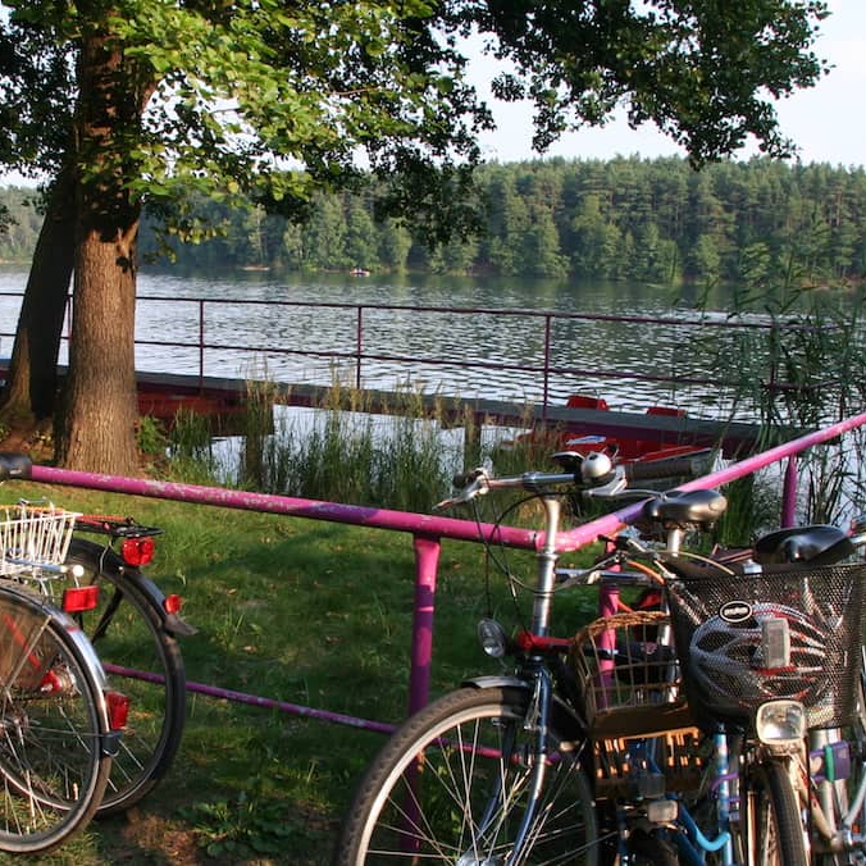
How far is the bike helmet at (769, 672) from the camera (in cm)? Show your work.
Edge pixels: (681, 667), (834, 667)
Actual span ≈ 26.8 cm
Span in pixels = 834 - 681 = 153 px
Focal length ≈ 1270 px
Depth = focal length × actual span / span in pixels = 1270 × 26.8 / 153 = 222.5 cm
